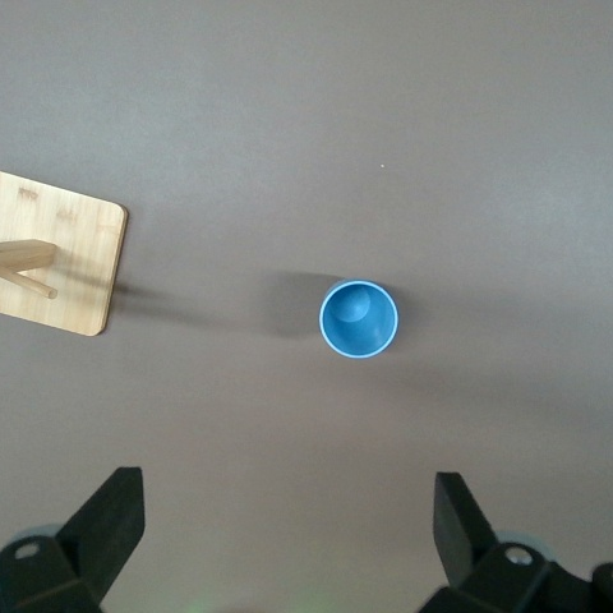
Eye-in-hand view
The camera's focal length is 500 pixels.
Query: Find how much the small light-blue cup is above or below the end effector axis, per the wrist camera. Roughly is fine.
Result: up by 2 centimetres
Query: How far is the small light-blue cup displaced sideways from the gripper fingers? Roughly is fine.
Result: right by 5 centimetres
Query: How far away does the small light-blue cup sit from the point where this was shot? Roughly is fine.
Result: about 60 centimetres
